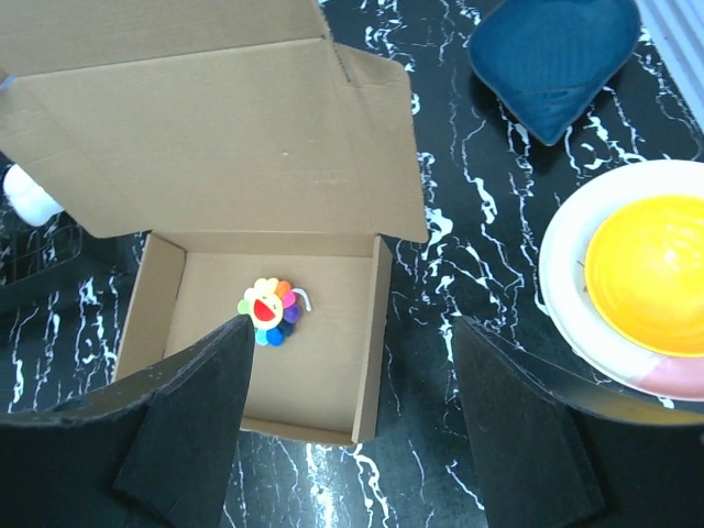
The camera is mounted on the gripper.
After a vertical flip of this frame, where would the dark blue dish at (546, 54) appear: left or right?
right
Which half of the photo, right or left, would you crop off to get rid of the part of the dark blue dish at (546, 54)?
right
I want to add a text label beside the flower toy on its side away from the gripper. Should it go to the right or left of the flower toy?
left
